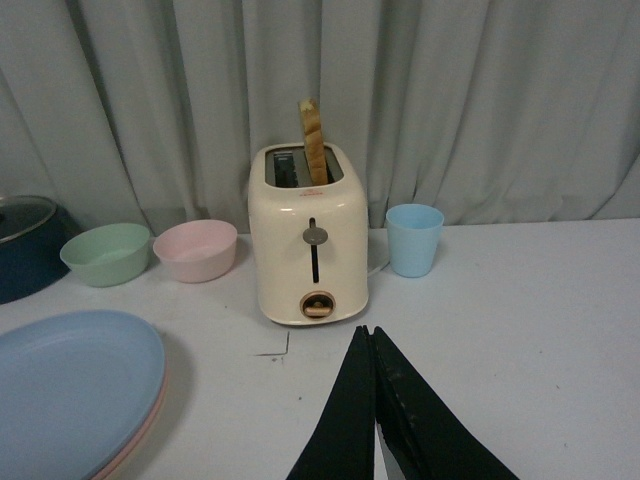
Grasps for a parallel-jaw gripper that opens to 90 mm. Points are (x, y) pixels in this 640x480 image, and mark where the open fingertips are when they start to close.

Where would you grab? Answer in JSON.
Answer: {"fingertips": [[380, 242], [446, 247]]}

